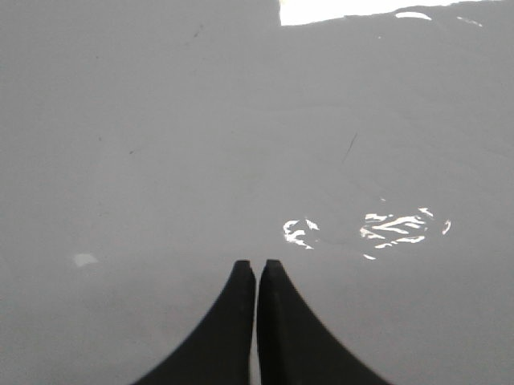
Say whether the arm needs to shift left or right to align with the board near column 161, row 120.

That's left.

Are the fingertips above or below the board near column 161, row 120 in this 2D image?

In the 2D image, the fingertips are below the board near column 161, row 120.

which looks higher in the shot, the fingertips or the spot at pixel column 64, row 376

The fingertips are higher in the shot.

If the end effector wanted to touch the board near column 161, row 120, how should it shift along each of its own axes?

Move the gripper 48 mm to the left, 26 mm up and 108 mm forward.

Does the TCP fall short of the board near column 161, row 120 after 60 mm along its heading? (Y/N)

Y

